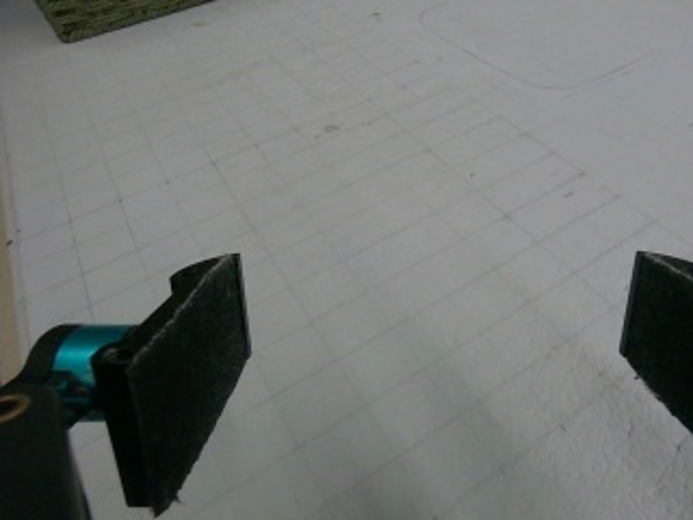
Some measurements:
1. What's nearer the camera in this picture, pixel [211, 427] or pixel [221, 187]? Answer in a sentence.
Pixel [211, 427] is the nearer one.
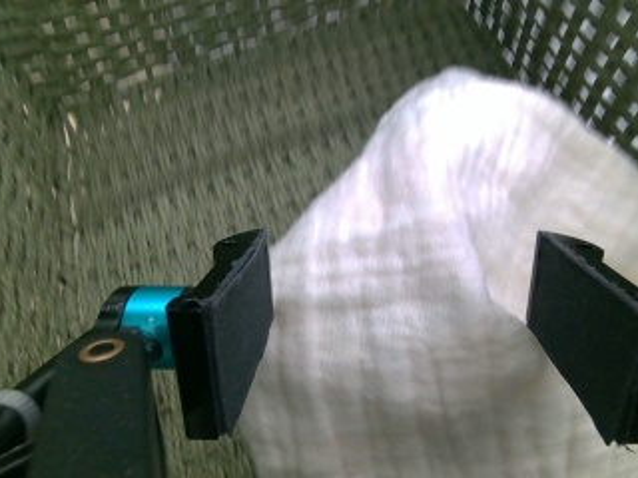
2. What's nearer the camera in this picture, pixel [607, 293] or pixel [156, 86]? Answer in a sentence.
Pixel [607, 293] is the nearer one.
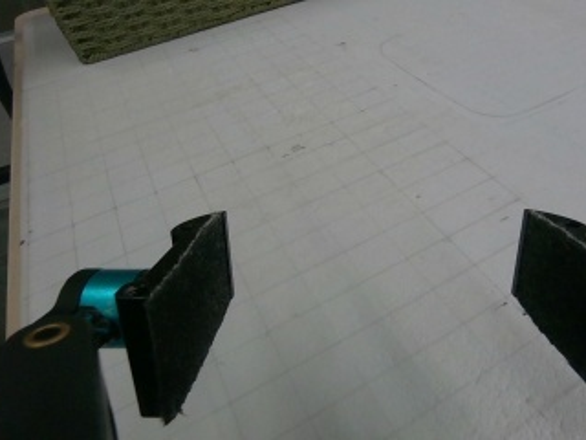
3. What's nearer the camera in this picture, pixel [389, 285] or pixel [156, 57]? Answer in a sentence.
Pixel [389, 285] is the nearer one.
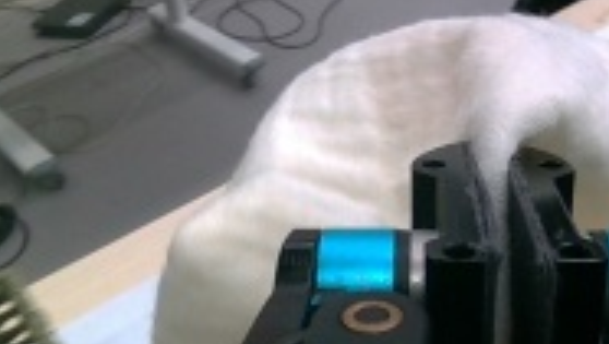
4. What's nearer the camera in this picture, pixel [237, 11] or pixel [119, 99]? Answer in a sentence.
Pixel [119, 99] is the nearer one.
